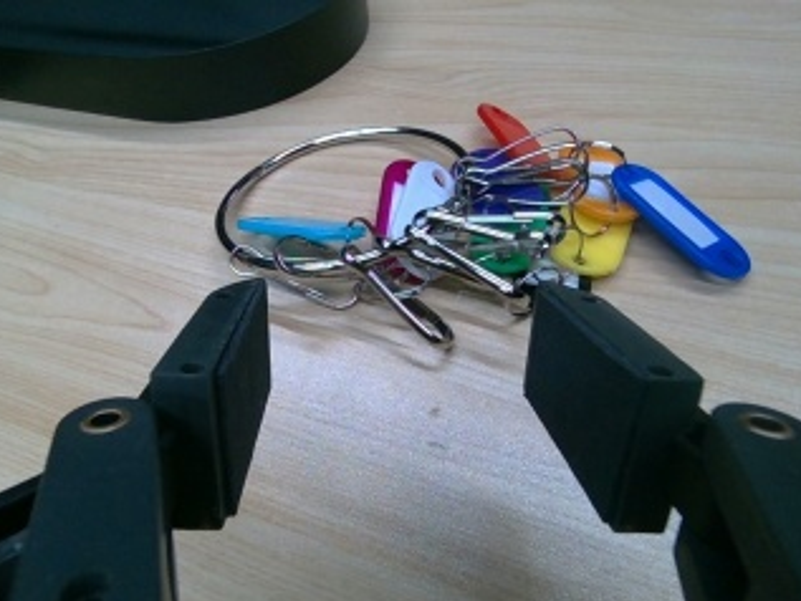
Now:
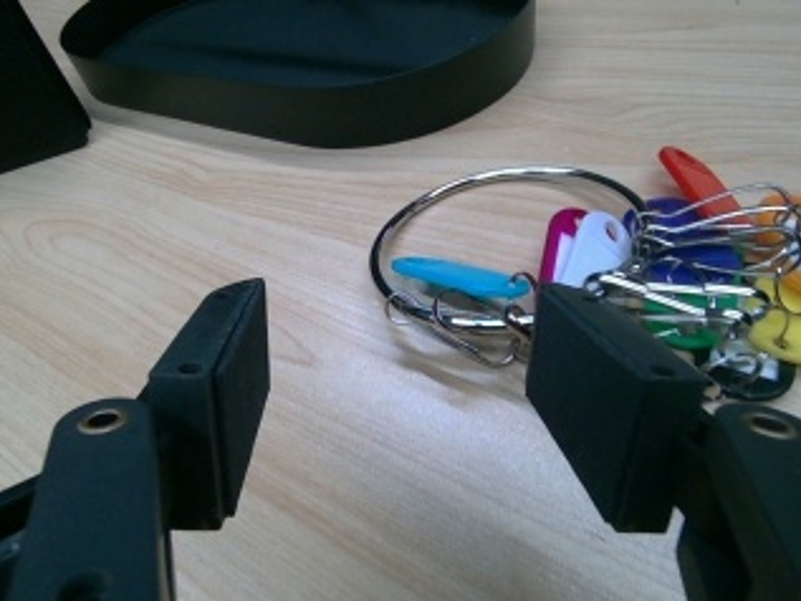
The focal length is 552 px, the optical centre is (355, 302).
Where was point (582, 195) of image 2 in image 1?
[415, 151]
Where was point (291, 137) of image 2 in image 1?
[132, 112]
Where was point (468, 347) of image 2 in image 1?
[315, 293]
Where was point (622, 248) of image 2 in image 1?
[448, 192]
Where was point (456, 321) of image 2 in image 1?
[298, 267]
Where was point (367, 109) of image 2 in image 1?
[207, 79]
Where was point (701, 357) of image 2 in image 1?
[517, 278]
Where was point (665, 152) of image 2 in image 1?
[482, 108]
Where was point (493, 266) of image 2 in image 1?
[337, 218]
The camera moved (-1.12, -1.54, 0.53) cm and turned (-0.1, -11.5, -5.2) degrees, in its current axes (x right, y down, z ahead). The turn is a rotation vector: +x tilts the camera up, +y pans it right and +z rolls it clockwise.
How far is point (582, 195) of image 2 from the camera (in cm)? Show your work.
In image 1: (415, 151)
Lens distortion: small
Corrected for the turn = (415, 151) rotated by (0.1, 11.5, 5.2) degrees = (546, 154)
Parallax in y = 154 − 195 = -41 px
Pixels from centre = 154 − 302 = -148 px
Depth = (focal length × move down − pixels from centre × move ahead) / parallax = (552 × (-1.54) − (-148) × 0.53) / (-41) = (-850.08 − (-78.44)) / (-41) = -771.64 / (-41) = 18.8 cm
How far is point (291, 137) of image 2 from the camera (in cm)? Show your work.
In image 1: (132, 112)
Lens distortion: small
Corrected for the turn = (132, 112) rotated by (0.1, 11.5, 5.2) degrees = (269, 108)
Parallax in y = 108 − 137 = -29 px
Pixels from centre = 108 − 302 = -194 px
Depth = (focal length × move down − pixels from centre × move ahead) / parallax = (552 × (-1.54) − (-194) × 0.53) / (-29) = (-850.08 − (-102.82)) / (-29) = -747.26 / (-29) = 25.8 cm
